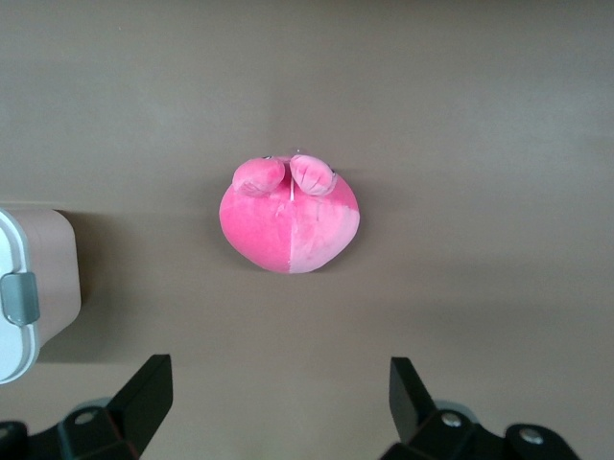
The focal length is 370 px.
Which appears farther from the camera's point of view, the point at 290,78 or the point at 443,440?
the point at 290,78

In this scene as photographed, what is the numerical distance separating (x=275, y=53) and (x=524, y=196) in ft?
1.423

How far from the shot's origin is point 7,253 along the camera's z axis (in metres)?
0.441

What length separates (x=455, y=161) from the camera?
1.840 feet

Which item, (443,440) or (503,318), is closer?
(443,440)

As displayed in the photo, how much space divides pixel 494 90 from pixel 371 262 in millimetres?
314

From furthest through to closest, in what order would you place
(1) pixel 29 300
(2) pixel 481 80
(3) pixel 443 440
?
(2) pixel 481 80, (1) pixel 29 300, (3) pixel 443 440

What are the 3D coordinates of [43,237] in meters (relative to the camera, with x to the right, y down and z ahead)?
(-0.359, 0.008, 0.496)

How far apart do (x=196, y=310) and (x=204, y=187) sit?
201mm

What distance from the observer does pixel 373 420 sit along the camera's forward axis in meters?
0.632

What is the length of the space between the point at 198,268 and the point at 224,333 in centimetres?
11.6

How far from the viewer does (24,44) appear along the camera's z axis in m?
0.548

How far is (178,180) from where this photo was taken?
57.5cm

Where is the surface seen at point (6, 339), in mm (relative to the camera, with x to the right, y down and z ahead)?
(-373, 133, 452)

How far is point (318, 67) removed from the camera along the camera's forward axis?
54.4cm

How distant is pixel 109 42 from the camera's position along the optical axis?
545 millimetres

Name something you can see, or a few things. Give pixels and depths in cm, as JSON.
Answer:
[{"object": "box", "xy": [34, 288], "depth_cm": 45.8}, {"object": "toy", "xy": [290, 214], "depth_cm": 44.0}]

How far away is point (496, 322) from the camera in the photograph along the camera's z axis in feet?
1.966
